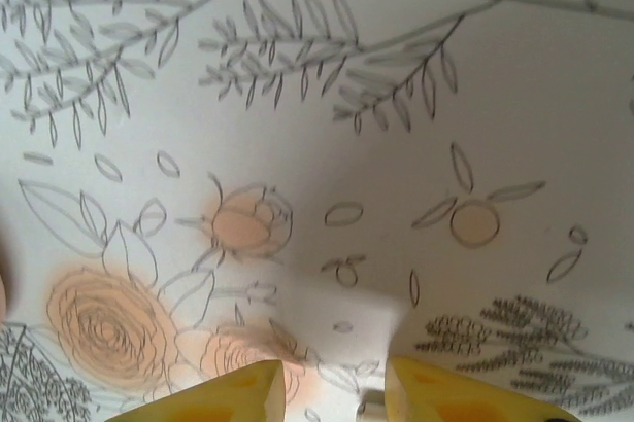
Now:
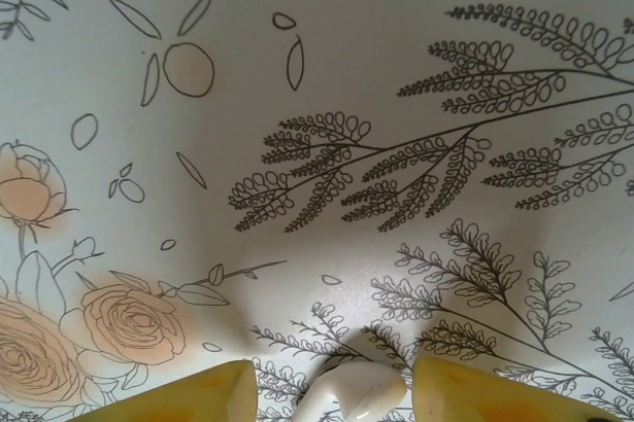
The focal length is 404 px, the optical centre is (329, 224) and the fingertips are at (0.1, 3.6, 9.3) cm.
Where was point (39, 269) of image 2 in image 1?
[201, 285]
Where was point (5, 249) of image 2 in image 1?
[182, 254]
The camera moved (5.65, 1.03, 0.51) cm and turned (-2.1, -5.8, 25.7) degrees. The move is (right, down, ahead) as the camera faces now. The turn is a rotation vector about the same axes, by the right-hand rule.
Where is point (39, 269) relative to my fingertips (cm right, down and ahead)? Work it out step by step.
Same point in image 1: (201, 285)
Lens distortion: small
Without the rotation = (201, 285) rotated by (2.1, 5.8, -25.7) degrees = (279, 308)
Disparity in x = 279 - 39 = 240 px
Pixels from centre = 279 - 329 = -50 px
Depth = (focal length · move right - pixels from centre · move ahead) / disparity = (404 · 5.65 - (-50) · 0.51) / 240 = (2282.6 - (-25.5)) / 240 = 2308.1 / 240 = 9.6 cm
Right of the camera = (x - centre x) · depth / focal length = (39 - 329) · 9.6 / 404 = -6.9 cm
Down from the camera = (y - centre y) · depth / focal length = (269 - 224) · 9.6 / 404 = 1.1 cm
Offset = (right, down, depth) - fingertips = (-6.9, 1.1, 9.6) - (0.1, 3.6, 9.3) = (-7.0, -2.5, 0.3) cm
Between the fingers? no
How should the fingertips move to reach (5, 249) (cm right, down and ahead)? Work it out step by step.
Same point in image 1: (182, 254)
Lens distortion: small
Without the rotation = (182, 254) rotated by (2.1, 5.8, -25.7) degrees = (249, 289)
Disparity in x = 249 - 5 = 244 px
Pixels from centre = 249 - 329 = -80 px
Depth = (focal length · move right - pixels from centre · move ahead) / disparity = (404 · 5.65 - (-80) · 0.51) / 244 = (2282.6 - (-40.8)) / 244 = 2323.4 / 244 = 9.5 cm
Right of the camera ≈ -7.8 cm
Down from the camera ≈ 0.6 cm
Offset = (right, down, depth) - fingertips = (-7.8, 0.6, 9.5) - (0.1, 3.6, 9.3) = (-7.9, -3.0, 0.2) cm
Between the fingers? no
